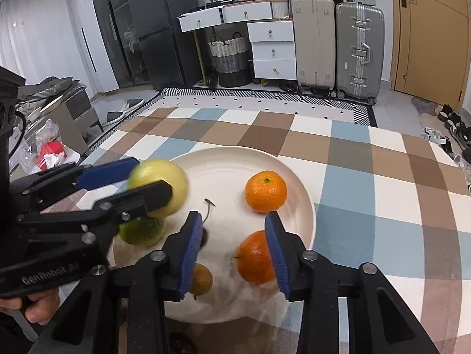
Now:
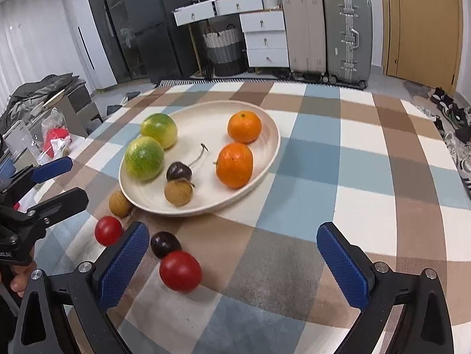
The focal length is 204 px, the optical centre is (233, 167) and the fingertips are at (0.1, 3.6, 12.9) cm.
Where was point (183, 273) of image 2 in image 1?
out of view
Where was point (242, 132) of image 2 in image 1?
[266, 201]
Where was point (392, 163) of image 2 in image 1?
[425, 235]
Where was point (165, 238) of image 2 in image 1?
[181, 342]
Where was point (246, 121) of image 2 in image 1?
[271, 189]
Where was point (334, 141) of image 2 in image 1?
[369, 209]
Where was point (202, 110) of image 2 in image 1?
[212, 156]
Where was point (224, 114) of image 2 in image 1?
[239, 164]
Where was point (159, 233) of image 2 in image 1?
[173, 335]
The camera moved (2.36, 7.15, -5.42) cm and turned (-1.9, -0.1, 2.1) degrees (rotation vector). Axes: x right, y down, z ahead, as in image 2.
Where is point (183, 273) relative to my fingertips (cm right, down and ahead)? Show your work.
Match in image 1: out of view, so can't triangulate
Depth ≈ 13.7 cm
Right of the camera ≈ -3.8 cm
Down from the camera ≈ 8.1 cm
Offset = (right, down, depth) − fingertips = (-3.8, 8.1, 13.7) − (0.1, 3.6, 12.9) = (-3.9, 4.5, 0.8) cm
Is that point where the fingertips would close? no
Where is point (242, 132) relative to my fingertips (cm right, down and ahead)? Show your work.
Match in image 1: (266, 201)
Lens distortion: small
With the camera's turn undone = (266, 201) rotated by (1.9, 0.1, -2.1) degrees = (267, 193)
Disparity in y = 193 − 132 = 61 px
Pixels from centre = 193 − 167 = 26 px
Depth = (focal length × move down − pixels from centre × move ahead) ÷ disparity = (204 × 7.15 − 26 × (-5.42)) ÷ 61 = (1458.6 − (-140.92)) ÷ 61 = 1599.52 ÷ 61 = 26.2 cm
Right of the camera = (x − centre x) × depth ÷ focal length = (242 − 233) × 26.2 ÷ 204 = 1.2 cm
Down from the camera = (y − centre y) × depth ÷ focal length = (132 − 167) × 26.2 ÷ 204 = -4.5 cm
Offset = (right, down, depth) − fingertips = (1.2, -4.5, 26.2) − (0.1, 3.6, 12.9) = (1.1, -8.1, 13.3) cm
Is that point where the fingertips would close? no
